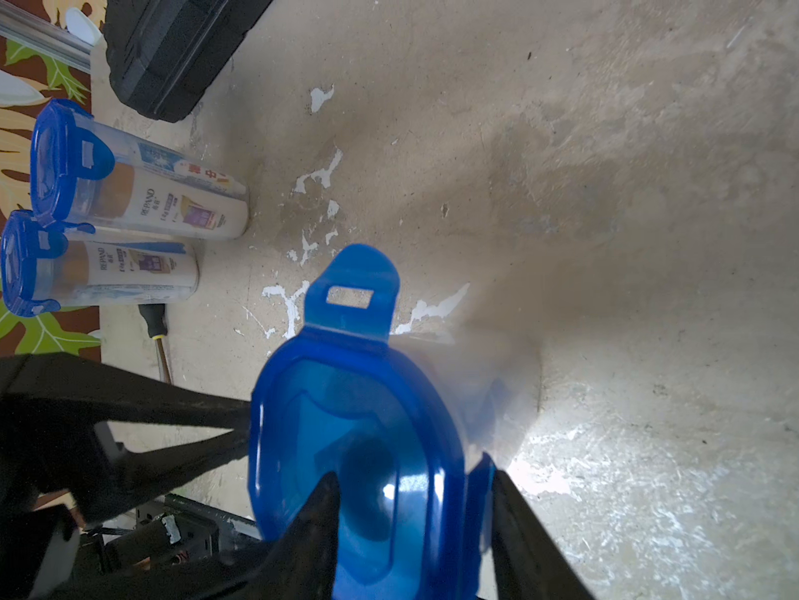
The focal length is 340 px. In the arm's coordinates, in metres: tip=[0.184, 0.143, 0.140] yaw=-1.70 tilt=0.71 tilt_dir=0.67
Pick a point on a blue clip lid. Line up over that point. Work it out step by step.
Blue clip lid: pixel (72, 155)
Where the gripper would land: (413, 491)
Gap right in the image ≈ -0.276 m
Gap up in the image ≈ 0.143 m
Image right, in the arm's axes = (cos(yaw), sin(yaw)) = (cos(-1.70), sin(-1.70)) = (-0.129, -0.992)
Image up, in the arm's axes = (-sin(yaw), cos(yaw)) = (0.992, -0.129)
Move = gap right · image right + gap up · image up = -0.276 · (-0.129, -0.992) + 0.143 · (0.992, -0.129) = (0.177, 0.255) m
Goal = tip + move = (0.184, 0.143) + (0.177, 0.255) = (0.361, 0.398) m
Distance to move = √(0.177² + 0.255²) = 0.310 m
Lined up before moving (within 0.02 m)? 0.310 ≥ 0.02, so no
